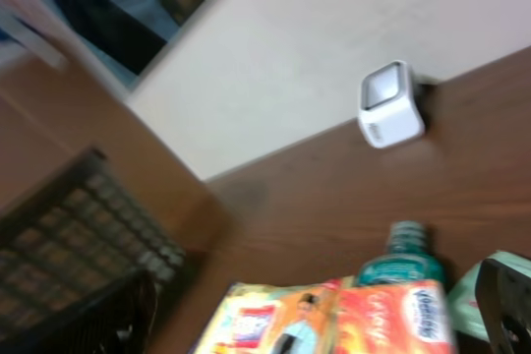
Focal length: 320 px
Would lining up on the packet near (393,321) mean heading right? Reply YES or NO.
Answer:
YES.
Distance, please: fingertips to the Listerine bottle near (408,265). Report lengths in centimetres.
Answer:
Around 19.3 centimeters.
How far ahead along the tool axis is the packet near (393,321) from the TCP? Report lengths in centimetres.
Answer:
Around 7.8 centimeters.
